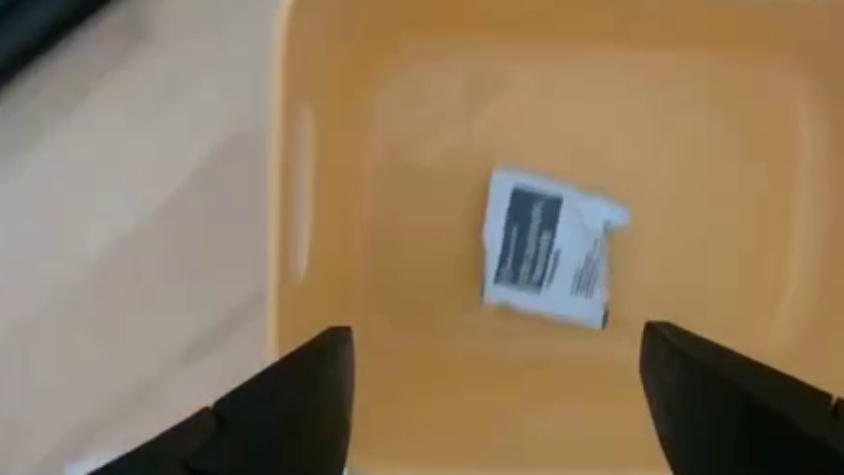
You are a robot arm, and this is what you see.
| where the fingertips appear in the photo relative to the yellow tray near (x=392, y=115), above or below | below |
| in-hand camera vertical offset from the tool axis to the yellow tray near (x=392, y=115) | up: 20 mm |
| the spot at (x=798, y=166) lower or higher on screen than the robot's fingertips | higher |
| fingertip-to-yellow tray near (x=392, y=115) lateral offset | left: 27 mm |
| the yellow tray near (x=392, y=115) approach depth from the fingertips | 128 mm |
